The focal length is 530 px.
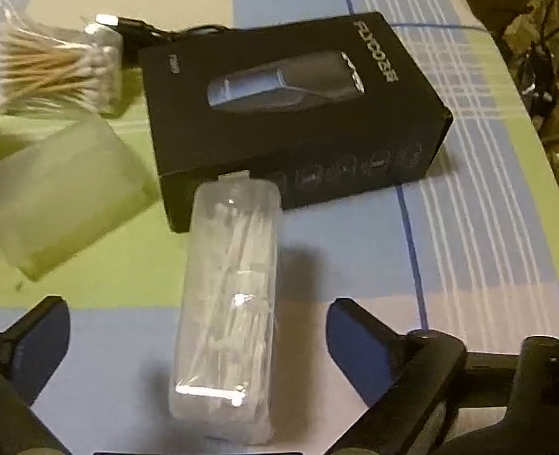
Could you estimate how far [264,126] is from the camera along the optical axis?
0.217 metres

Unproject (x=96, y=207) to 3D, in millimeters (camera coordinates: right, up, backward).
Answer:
(-83, 9, -233)

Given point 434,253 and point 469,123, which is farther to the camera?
point 469,123

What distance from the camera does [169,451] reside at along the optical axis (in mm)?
192

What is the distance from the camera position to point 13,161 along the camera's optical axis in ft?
0.747

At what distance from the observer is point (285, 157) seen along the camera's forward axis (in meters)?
0.216

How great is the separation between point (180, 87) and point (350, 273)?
4.35 inches

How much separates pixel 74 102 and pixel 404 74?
173 mm

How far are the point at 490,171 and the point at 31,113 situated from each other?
0.828ft

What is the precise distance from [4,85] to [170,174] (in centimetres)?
13.7

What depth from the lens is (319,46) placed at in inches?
9.52

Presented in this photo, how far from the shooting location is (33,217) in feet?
0.725

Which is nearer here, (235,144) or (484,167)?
(235,144)

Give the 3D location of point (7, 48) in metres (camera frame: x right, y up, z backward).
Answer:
(-0.147, 0.097, -0.254)

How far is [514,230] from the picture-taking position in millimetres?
245

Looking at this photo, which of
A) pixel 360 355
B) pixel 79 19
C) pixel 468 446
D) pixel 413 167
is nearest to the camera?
pixel 468 446

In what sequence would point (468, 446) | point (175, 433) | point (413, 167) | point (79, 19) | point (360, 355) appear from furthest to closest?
1. point (79, 19)
2. point (413, 167)
3. point (175, 433)
4. point (360, 355)
5. point (468, 446)

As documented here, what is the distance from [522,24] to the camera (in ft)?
2.569

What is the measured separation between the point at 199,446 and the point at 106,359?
0.053m

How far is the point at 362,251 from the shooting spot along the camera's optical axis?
9.41 inches

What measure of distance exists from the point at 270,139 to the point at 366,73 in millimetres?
58

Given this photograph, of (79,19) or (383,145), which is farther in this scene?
(79,19)

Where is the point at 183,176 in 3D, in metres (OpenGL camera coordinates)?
(-0.038, 0.020, -0.208)
